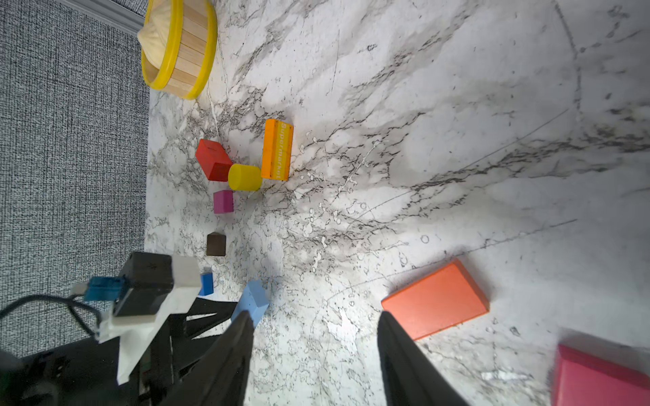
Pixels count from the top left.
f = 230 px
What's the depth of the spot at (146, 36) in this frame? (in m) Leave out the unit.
0.384
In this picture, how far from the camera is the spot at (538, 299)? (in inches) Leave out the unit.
4.9
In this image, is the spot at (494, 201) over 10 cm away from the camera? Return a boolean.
true
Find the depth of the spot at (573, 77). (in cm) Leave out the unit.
11.9
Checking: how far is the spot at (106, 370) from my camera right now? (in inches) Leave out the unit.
6.8
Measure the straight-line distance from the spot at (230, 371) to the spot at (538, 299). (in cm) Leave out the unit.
16.0
